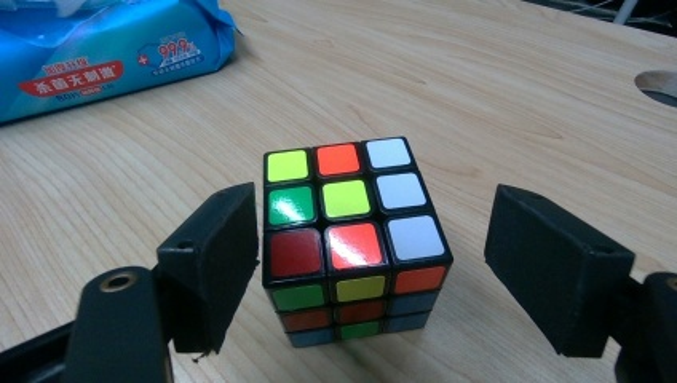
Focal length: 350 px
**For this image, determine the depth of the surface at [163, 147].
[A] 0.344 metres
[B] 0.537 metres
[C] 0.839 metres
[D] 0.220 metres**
[D] 0.220 metres

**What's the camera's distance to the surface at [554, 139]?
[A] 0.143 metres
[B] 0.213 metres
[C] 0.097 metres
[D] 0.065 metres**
[B] 0.213 metres

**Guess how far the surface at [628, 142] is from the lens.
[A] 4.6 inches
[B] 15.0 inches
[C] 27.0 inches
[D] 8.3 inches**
[D] 8.3 inches

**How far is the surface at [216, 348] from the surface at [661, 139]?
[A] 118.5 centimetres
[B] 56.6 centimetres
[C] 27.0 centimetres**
[C] 27.0 centimetres

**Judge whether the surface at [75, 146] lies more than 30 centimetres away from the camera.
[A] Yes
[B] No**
[B] No

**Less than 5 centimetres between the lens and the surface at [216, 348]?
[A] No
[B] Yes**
[A] No

